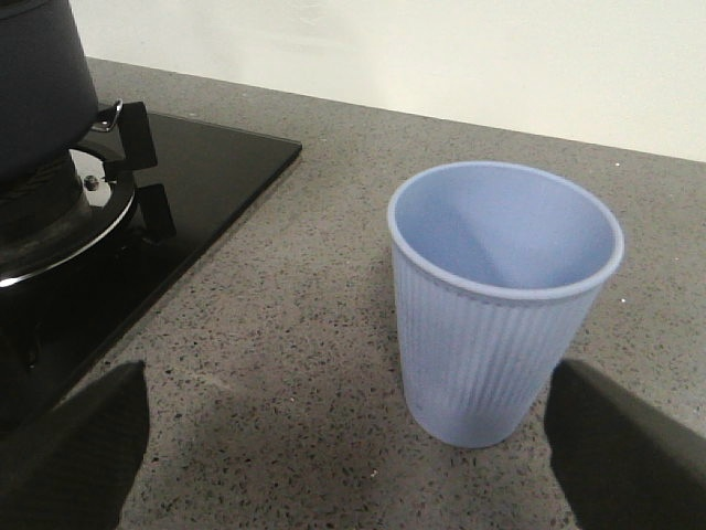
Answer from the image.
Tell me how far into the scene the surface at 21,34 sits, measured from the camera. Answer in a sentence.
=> The distance from the camera to the surface at 21,34 comes out to 26.6 cm.
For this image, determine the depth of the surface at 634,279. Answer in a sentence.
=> The camera sees the surface at 634,279 at a depth of 33.4 cm.
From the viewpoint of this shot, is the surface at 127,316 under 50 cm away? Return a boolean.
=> true
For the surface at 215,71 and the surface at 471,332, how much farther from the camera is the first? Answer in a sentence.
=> The depth of the surface at 215,71 minus the depth of the surface at 471,332 comes out to 38.3 cm.
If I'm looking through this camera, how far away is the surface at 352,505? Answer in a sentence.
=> Relative to the camera, the surface at 352,505 sits at a depth of 22.2 cm.
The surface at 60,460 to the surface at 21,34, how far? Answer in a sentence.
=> The actual distance between the surface at 60,460 and the surface at 21,34 is close to 26.0 cm.
